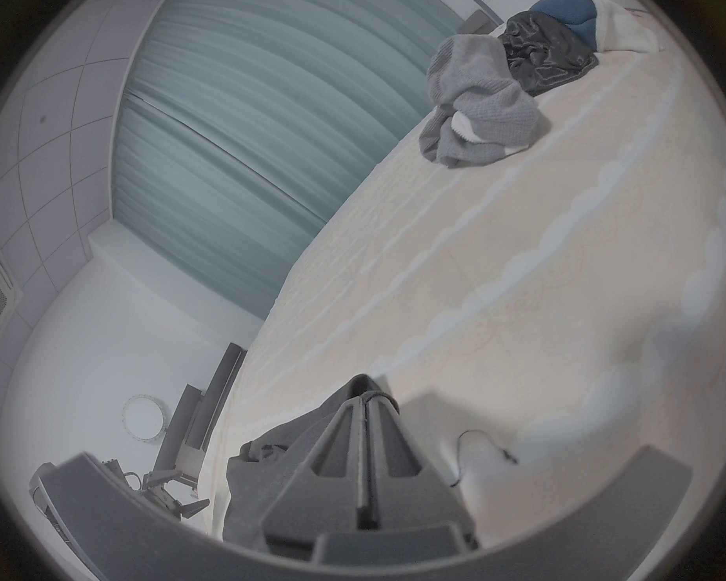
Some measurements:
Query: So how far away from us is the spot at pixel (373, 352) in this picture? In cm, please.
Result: The depth is 15.7 cm.
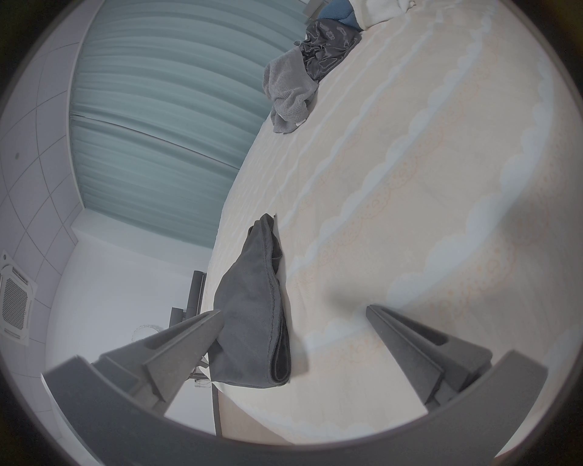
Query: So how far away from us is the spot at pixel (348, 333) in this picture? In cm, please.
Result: The depth is 8.7 cm.
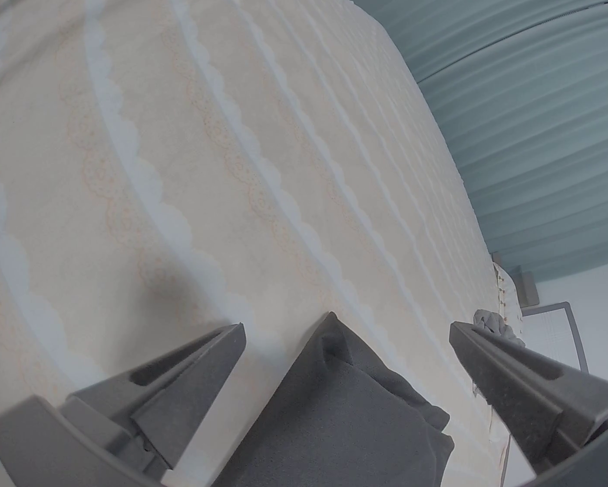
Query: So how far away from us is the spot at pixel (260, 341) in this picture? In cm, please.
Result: The depth is 12.8 cm.
